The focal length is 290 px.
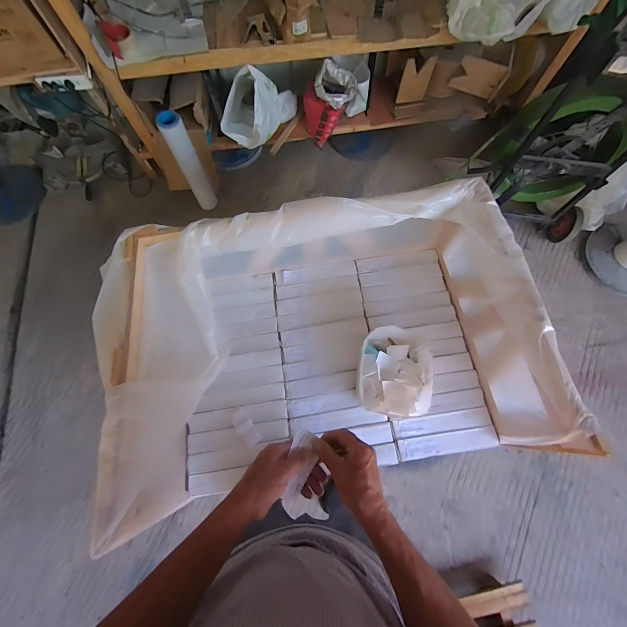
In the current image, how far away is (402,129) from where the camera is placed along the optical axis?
1.88 metres

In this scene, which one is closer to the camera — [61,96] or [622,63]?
[622,63]

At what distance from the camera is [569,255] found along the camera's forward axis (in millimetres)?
1688

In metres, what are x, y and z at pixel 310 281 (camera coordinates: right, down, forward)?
(-0.010, -0.120, 1.093)

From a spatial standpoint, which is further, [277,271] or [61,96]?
[61,96]

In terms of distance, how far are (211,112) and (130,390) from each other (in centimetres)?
162.8

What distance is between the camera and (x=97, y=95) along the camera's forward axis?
1321 mm

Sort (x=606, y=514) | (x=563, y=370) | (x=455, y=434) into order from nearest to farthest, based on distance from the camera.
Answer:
(x=563, y=370), (x=455, y=434), (x=606, y=514)

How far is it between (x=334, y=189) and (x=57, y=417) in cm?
196.6

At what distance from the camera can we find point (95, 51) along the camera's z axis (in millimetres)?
1178

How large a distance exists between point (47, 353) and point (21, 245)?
771mm

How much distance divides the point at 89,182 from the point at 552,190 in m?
2.69

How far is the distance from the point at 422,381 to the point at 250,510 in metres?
0.66

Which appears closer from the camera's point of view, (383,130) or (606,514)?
(606,514)

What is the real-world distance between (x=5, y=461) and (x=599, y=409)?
3.00 m

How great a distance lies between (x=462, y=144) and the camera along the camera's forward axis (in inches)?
75.03

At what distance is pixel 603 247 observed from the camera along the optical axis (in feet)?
5.64

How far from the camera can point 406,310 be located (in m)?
1.06

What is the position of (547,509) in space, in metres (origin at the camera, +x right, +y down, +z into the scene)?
(1.046, 0.877, 1.293)

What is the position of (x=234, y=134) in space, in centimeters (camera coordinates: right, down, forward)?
(-43.4, -98.6, 159.4)

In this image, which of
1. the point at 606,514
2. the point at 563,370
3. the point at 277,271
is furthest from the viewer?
the point at 606,514

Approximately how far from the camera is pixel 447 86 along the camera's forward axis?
167.6 centimetres

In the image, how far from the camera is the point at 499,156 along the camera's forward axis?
139.8 cm
